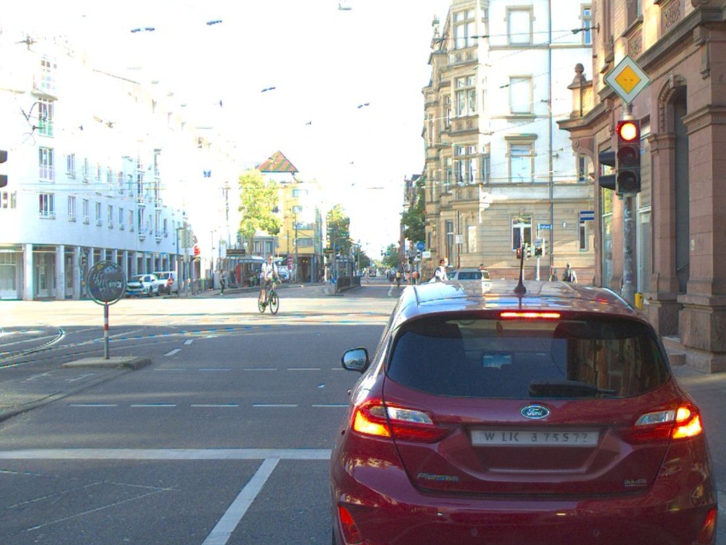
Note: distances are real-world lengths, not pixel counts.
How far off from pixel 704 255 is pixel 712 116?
1.91 metres

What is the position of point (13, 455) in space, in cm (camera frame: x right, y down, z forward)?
(-287, 145, 904)

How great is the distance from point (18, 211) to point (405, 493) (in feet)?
220

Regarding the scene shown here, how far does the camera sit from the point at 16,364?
17792 millimetres

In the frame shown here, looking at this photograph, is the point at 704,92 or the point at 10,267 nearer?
the point at 704,92

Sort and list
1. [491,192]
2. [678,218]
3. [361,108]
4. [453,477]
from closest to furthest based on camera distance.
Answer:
[453,477]
[678,218]
[361,108]
[491,192]

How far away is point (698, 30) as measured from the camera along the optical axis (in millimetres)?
14363

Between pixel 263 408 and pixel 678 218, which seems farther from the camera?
pixel 678 218

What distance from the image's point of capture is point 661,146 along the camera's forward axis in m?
17.1

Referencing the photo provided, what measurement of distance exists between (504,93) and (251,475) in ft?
185

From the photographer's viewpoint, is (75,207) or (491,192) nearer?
(491,192)

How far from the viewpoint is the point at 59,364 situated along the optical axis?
17.3 meters

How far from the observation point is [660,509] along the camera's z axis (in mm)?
4031

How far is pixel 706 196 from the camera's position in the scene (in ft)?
47.5

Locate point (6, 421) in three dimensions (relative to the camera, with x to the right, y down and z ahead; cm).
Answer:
(-358, 144, 1104)

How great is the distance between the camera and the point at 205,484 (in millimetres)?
7723

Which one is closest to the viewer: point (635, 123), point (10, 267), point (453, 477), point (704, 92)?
point (453, 477)

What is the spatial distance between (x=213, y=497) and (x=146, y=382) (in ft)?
25.6

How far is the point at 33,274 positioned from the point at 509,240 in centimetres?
3007

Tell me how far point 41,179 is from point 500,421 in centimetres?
6857

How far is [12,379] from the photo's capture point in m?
14.9

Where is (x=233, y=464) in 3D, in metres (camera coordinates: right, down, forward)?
(-1.03, 1.46, 8.55)

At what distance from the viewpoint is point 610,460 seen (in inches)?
158
